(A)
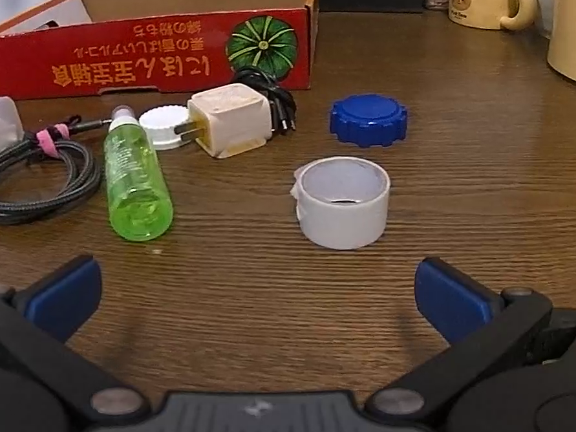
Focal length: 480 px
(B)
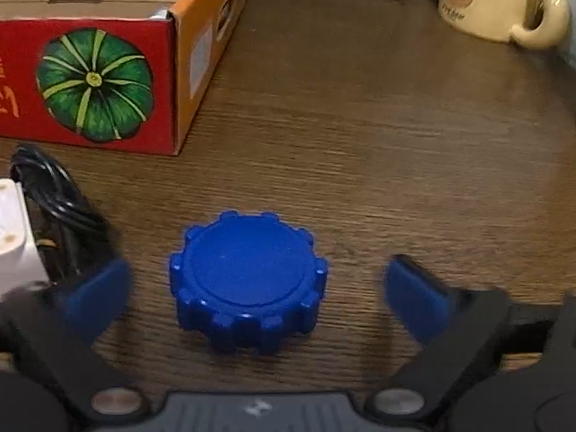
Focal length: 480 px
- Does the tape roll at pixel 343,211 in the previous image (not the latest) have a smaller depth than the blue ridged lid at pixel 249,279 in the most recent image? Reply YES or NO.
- NO
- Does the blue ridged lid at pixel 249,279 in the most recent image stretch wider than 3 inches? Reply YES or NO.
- NO
